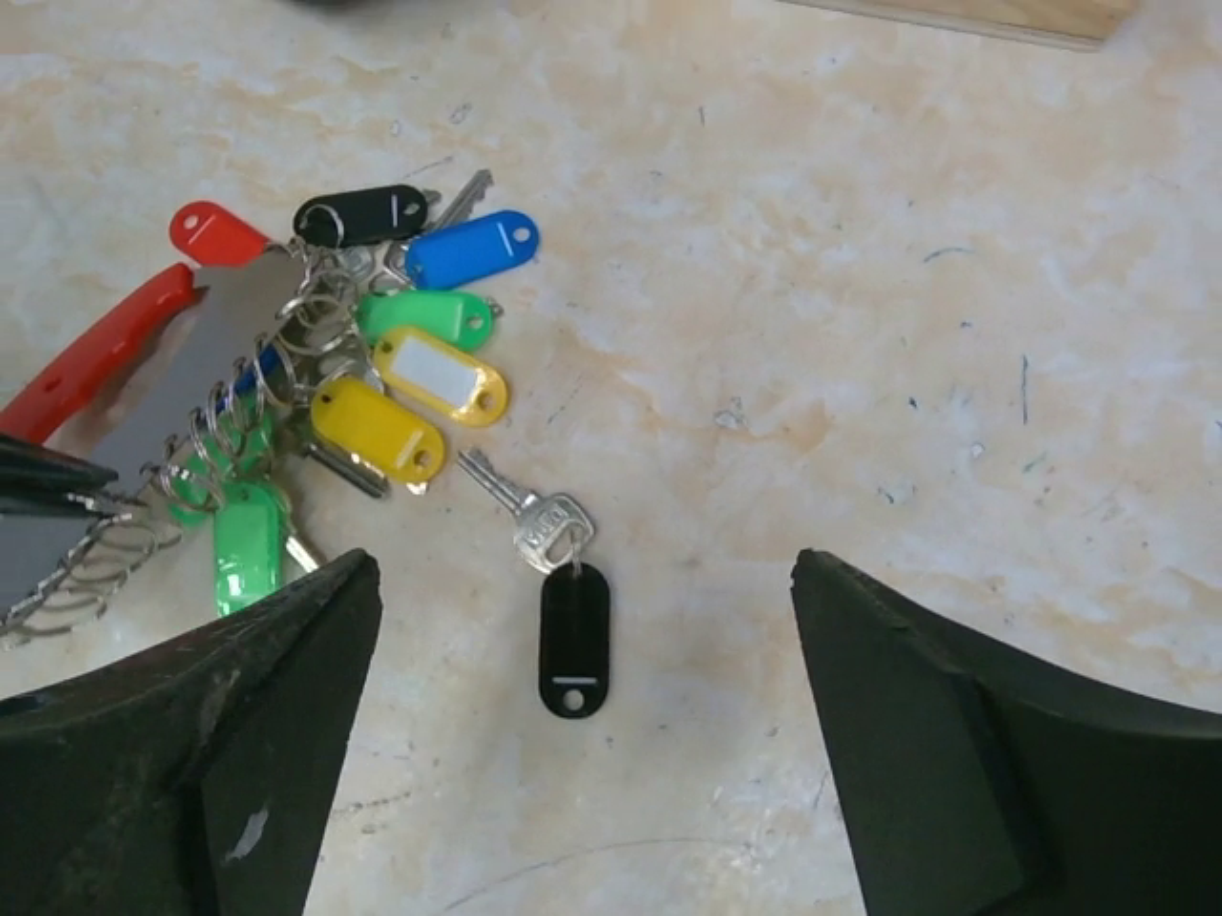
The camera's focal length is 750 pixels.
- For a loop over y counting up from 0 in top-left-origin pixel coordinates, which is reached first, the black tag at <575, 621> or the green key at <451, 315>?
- the green key
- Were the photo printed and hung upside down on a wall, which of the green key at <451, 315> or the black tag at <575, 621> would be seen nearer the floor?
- the green key
